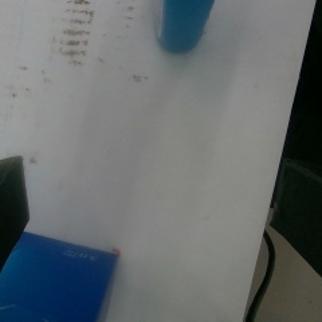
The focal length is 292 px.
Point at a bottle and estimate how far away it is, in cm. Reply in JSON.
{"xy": [181, 23], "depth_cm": 24.2}
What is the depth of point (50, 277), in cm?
24.2
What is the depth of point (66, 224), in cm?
31.9
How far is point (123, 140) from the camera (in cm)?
31.2
